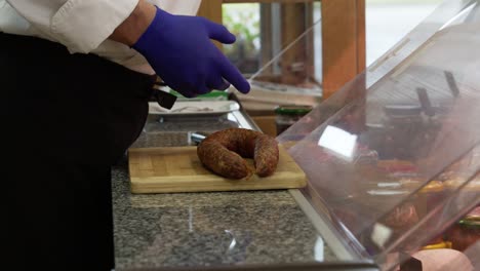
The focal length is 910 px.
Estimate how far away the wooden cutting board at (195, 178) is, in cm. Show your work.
Edges: (129, 171), (299, 167)
True size ≈ 26.9 cm
Apparent size = √((299 − 129)² + (171 − 167)²) = 170 px
Distance from the camera = focal length × true size / apparent size = 910 × 26.9 / 170 = 144.0 cm
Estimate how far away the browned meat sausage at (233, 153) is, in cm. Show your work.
Edges: (196, 152), (279, 152)
True size ≈ 13.5 cm
Apparent size = 279 − 196 = 83 px
Distance from the camera = focal length × true size / apparent size = 910 × 13.5 / 83 = 148.0 cm
